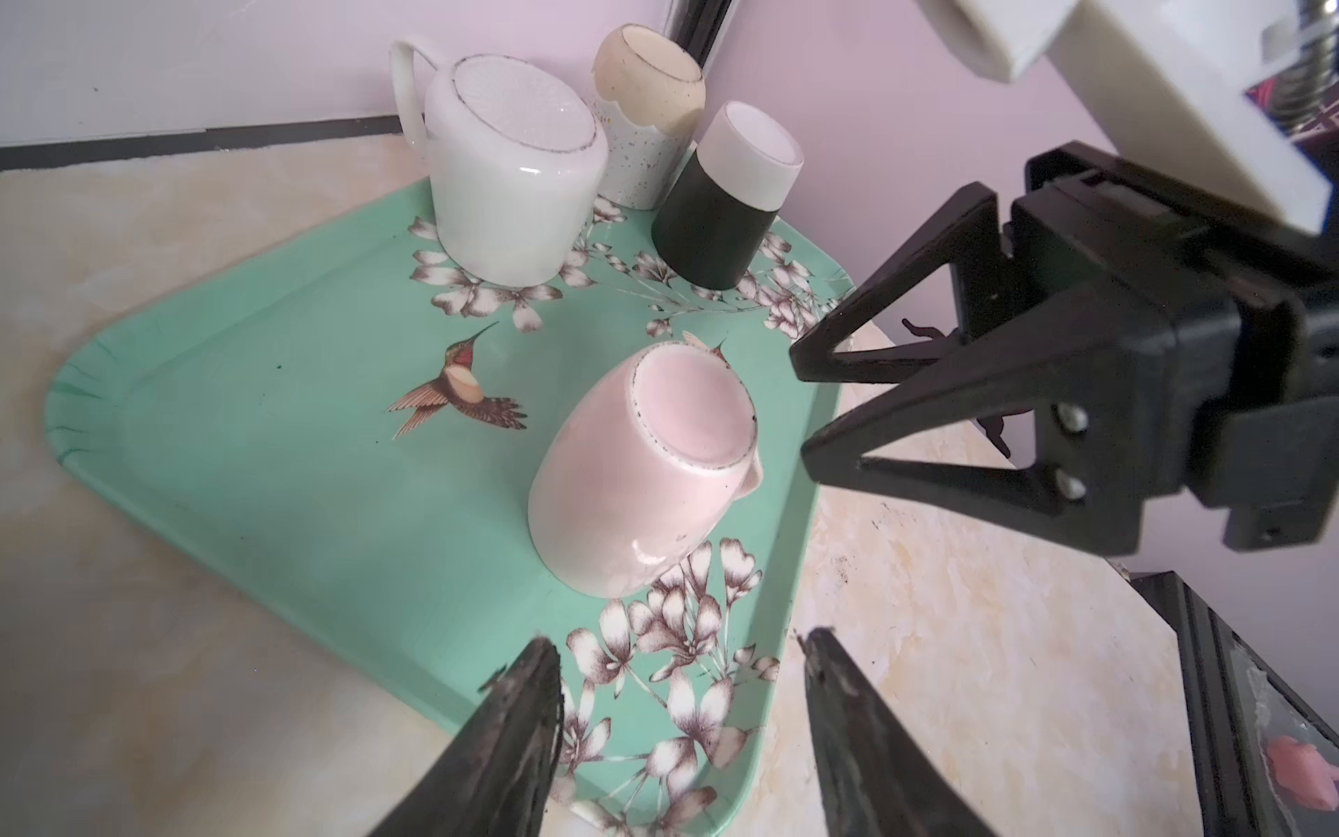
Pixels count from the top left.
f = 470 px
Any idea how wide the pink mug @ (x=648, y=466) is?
Roughly 66 mm.
